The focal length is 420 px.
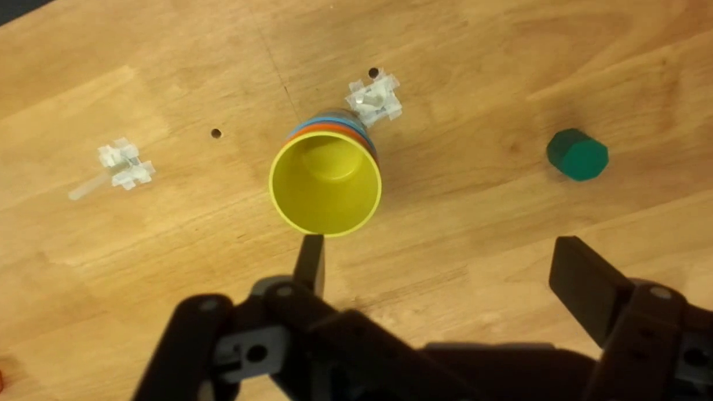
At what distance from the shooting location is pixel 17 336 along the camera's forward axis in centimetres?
51.6

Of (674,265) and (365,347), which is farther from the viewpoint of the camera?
(674,265)

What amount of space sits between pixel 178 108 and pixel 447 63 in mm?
251

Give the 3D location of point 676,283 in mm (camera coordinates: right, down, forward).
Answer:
(348, 90, 463)

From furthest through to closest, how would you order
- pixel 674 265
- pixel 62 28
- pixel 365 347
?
pixel 674 265
pixel 62 28
pixel 365 347

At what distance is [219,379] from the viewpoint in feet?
0.341

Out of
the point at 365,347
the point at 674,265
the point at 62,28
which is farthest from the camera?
the point at 674,265

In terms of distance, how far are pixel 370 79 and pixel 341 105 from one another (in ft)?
0.118

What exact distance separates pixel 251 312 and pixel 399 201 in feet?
1.074

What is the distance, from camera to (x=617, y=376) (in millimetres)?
76

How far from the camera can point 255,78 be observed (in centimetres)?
38.6

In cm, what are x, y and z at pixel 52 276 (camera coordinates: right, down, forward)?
(-34.2, 8.6, 47.9)

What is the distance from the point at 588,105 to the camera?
0.389 meters

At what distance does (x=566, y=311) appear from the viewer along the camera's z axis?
483 mm

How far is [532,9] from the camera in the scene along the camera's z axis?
1.173 ft

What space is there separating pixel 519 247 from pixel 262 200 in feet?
0.899

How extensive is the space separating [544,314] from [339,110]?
1.075ft

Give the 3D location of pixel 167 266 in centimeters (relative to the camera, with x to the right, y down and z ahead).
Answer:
(-20.9, 7.3, 47.0)

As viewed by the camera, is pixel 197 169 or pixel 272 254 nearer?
pixel 197 169

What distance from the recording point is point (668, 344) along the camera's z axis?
8.8 cm

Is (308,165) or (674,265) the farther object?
(674,265)

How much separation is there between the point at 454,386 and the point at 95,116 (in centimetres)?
43.7

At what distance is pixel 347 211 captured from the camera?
337 mm
